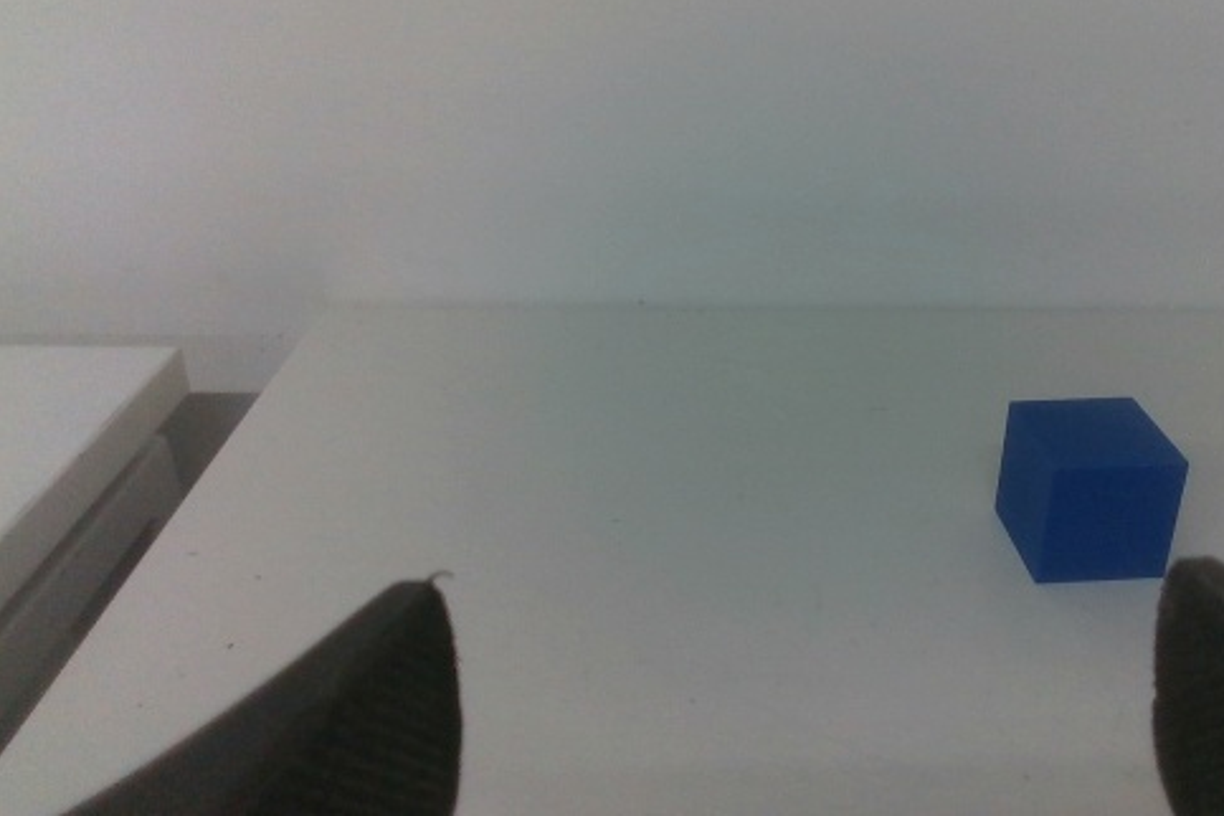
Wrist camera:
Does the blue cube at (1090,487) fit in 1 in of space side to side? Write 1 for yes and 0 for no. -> 0
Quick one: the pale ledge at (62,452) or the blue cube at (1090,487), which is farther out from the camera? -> pale ledge
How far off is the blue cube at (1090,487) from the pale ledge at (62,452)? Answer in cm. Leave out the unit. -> 42.9
